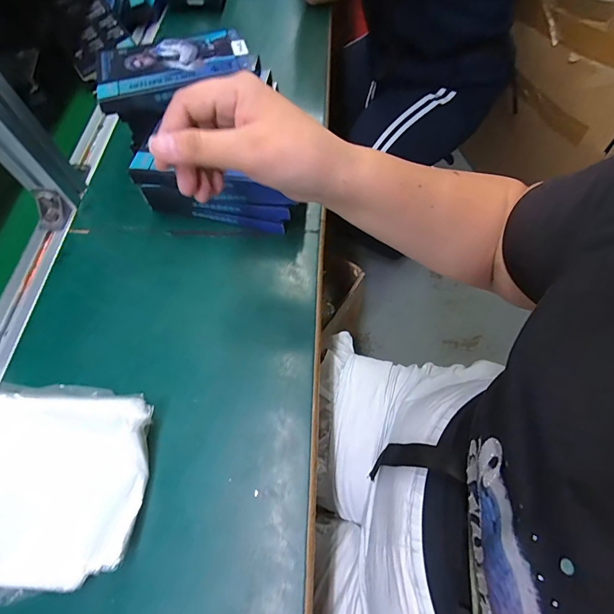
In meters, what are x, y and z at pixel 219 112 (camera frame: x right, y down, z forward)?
(-0.055, -0.121, 0.224)

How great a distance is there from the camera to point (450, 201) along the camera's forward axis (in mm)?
266

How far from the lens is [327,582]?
0.384 metres

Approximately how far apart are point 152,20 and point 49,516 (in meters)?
0.730

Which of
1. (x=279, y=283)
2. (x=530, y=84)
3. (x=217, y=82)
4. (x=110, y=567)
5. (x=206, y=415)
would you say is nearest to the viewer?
(x=217, y=82)

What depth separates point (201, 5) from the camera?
0.626m

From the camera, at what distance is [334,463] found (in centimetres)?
42.4

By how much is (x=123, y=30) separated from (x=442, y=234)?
590 mm

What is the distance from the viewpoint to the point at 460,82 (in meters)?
0.792

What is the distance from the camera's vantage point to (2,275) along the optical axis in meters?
0.425

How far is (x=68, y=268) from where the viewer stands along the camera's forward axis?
394 mm

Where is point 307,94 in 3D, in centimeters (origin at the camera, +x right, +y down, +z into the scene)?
(0.1, -42.6, 71.8)

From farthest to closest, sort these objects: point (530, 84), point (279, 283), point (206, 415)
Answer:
point (530, 84) > point (279, 283) > point (206, 415)

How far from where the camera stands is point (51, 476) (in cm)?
28.6

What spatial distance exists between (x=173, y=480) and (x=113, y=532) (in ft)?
0.167

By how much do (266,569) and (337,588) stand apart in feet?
0.506

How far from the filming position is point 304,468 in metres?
0.296

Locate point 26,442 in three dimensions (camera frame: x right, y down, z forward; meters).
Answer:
(-0.234, 0.113, 0.299)

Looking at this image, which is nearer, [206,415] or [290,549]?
[290,549]

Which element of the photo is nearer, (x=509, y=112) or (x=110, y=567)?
(x=110, y=567)

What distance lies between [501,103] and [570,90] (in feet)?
0.499

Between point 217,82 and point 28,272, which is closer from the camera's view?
point 217,82

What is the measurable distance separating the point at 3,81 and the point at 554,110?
111.9 centimetres
